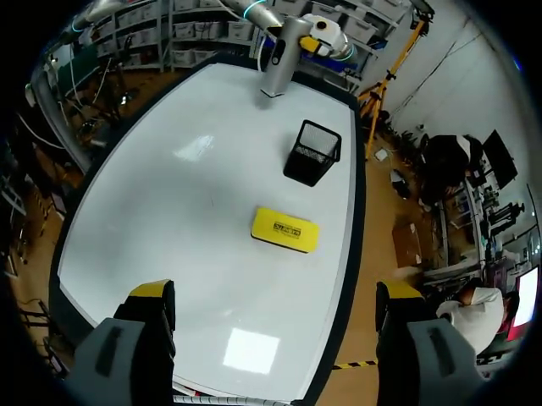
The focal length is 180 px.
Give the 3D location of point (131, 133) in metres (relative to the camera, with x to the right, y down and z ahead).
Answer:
(-0.365, -0.188, 0.315)

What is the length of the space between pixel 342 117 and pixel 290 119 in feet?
0.664

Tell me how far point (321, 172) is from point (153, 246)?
12.86 inches

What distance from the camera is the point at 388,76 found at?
3.427 feet

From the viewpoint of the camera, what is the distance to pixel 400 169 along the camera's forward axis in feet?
5.799

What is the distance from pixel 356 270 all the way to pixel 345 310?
8.4 cm

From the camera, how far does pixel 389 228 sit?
138.2 cm

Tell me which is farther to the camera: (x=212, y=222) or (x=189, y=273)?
(x=212, y=222)

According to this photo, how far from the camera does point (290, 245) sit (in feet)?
0.912

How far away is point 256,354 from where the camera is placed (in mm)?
215

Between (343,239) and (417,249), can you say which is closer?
(343,239)

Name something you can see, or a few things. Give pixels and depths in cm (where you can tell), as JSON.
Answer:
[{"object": "eraser", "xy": [286, 228], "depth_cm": 28.7}, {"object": "probe", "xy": [278, 60], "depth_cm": 24.9}, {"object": "mesh holder", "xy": [311, 152]}]

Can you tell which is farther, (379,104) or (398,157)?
(398,157)

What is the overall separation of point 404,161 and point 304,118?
2.161 meters

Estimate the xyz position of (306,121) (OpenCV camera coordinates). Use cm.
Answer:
(5.8, -15.7, 29.8)

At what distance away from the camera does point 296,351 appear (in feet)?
0.752

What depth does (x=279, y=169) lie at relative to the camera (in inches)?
14.20

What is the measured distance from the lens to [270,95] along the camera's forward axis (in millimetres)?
327
